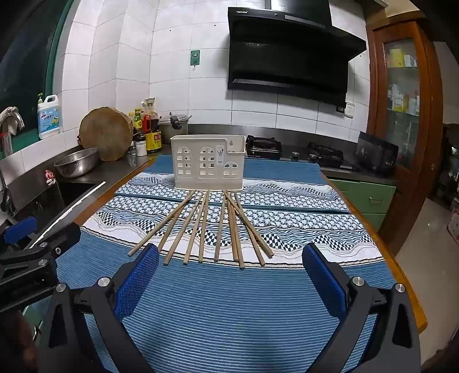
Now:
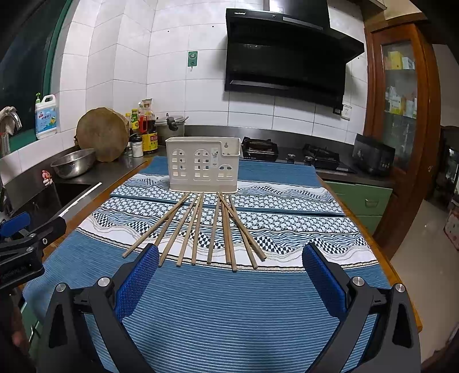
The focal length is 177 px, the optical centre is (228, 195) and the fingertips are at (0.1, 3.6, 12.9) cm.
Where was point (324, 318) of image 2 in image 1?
[330, 315]
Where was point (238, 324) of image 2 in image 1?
[246, 322]
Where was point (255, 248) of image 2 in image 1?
[262, 245]
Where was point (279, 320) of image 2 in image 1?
[287, 316]
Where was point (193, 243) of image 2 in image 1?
[200, 241]
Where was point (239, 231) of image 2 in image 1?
[246, 229]
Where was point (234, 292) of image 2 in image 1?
[242, 289]
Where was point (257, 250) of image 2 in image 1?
[264, 247]
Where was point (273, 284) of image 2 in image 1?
[281, 281]
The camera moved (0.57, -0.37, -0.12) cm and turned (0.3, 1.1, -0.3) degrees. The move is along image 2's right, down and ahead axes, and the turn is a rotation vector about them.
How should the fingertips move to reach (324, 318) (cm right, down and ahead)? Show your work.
Same point in image 1: (330, 315)
Lens distortion: too large to triangulate
Depth by eye ≈ 17.5 cm
Right of the camera ≈ 13.4 cm
Down from the camera ≈ 17.2 cm
Offset = (right, down, depth) - fingertips = (13.4, 17.2, 17.5) - (0.1, 3.6, 12.9) = (13.3, 13.6, 4.6) cm
If I closed now, would that point be between the fingertips? no
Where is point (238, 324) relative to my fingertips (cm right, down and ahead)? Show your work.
Same point in image 1: (246, 322)
Lens distortion: too large to triangulate
Depth by eye ≈ 18.1 cm
Right of the camera ≈ 1.2 cm
Down from the camera ≈ 16.4 cm
Offset = (right, down, depth) - fingertips = (1.2, 16.4, 18.1) - (0.1, 3.6, 12.9) = (1.1, 12.8, 5.2) cm
If I closed now, would that point be between the fingertips? no
